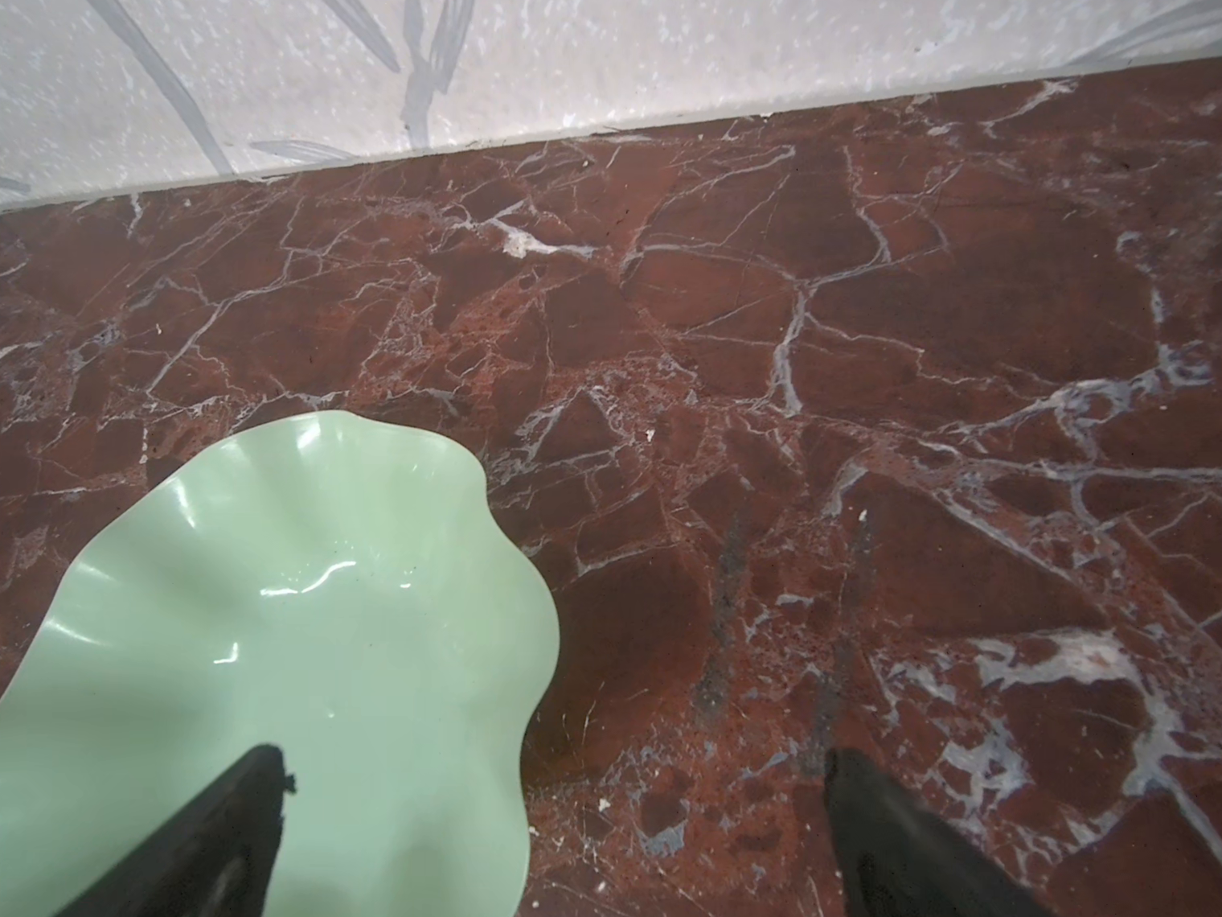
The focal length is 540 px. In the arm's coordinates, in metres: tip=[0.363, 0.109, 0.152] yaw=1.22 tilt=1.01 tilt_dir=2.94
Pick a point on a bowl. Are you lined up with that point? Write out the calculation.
Bowl: pixel (312, 603)
Going straight down, the gripper lands at: (624, 787)
Error right in the picture ≈ -0.147 m
Error up in the picture ≈ 0.076 m
Picture right, in the arm's axes = (cos(yaw), sin(yaw)) = (cos(1.22), sin(1.22)) = (0.344, 0.939)
Picture up, in the arm's axes = (-sin(yaw), cos(yaw)) = (-0.939, 0.344)
Move = error right · picture right + error up · picture up = -0.147 · (0.344, 0.939) + 0.076 · (-0.939, 0.344) = (-0.122, -0.112) m
Target = tip + move = (0.363, 0.109) + (-0.122, -0.112) = (0.241, -0.003) m
Distance to move = √((-0.122)² + (-0.112)²) = 0.166 m
Lined up (within 0.02 m)? 0.166 ≥ 0.02, so no
